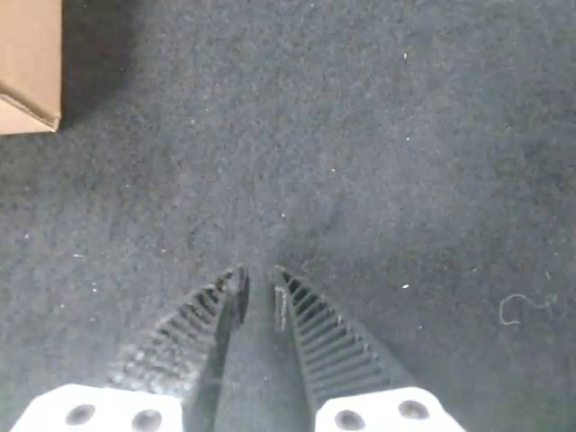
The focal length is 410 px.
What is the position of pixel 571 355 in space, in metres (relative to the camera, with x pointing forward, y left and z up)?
(0.139, -0.099, -0.049)

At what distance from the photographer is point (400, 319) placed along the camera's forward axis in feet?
0.43

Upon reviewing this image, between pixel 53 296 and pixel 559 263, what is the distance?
17.2 centimetres

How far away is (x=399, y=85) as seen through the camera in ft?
0.49

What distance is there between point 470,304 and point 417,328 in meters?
0.02

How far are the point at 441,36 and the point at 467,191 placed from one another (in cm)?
5.8

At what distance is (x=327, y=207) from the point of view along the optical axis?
5.40 inches

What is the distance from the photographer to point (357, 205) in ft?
0.45

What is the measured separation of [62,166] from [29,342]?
59mm

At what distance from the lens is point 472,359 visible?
0.13 metres

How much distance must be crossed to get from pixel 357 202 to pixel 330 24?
6.9 cm

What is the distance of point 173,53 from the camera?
14.4cm

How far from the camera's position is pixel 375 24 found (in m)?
0.15

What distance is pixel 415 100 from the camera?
0.490 feet

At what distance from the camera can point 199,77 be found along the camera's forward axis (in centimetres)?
14.2

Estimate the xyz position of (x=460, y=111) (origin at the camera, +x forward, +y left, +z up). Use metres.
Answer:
(0.148, -0.064, 0.036)

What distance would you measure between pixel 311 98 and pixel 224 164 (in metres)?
0.04

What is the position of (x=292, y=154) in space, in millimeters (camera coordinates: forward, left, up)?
(139, -3, 19)
